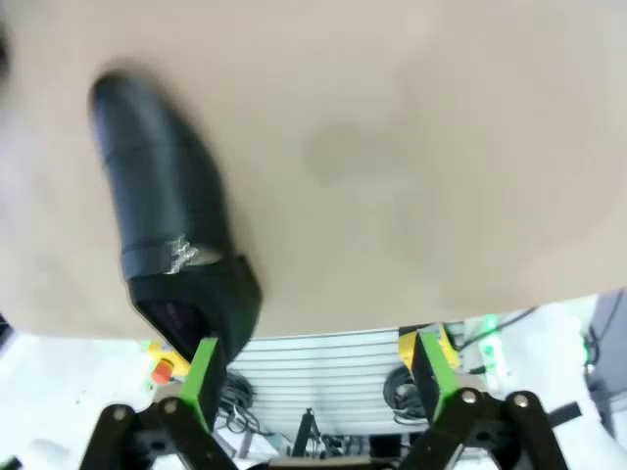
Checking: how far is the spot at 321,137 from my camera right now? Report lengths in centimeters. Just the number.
26.0

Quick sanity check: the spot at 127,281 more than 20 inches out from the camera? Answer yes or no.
No

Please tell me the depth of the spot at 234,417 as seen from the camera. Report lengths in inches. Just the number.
29.6

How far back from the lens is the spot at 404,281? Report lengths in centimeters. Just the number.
32.5

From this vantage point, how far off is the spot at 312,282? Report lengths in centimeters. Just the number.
34.3

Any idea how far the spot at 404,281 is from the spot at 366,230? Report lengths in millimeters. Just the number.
66

